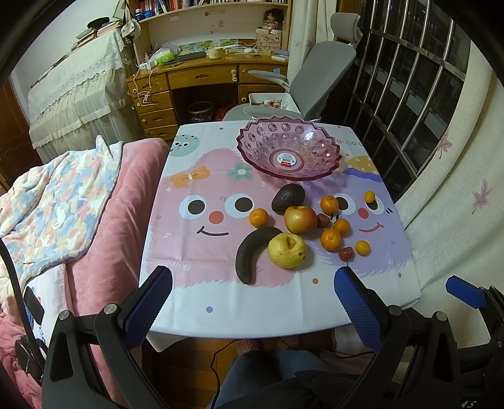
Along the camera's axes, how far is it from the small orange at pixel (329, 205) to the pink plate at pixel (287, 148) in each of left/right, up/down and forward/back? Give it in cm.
6.7 centimetres to the left / 18.0 centimetres up / 14.6 centimetres forward
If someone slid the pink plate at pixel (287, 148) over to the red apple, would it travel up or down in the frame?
down
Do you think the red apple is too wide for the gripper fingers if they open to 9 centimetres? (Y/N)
N
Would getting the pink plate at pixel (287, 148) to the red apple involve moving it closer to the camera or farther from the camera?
closer
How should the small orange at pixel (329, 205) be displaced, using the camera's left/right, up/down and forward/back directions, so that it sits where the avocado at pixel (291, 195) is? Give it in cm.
9.2 centimetres to the left / 2.0 centimetres up / 0.8 centimetres back
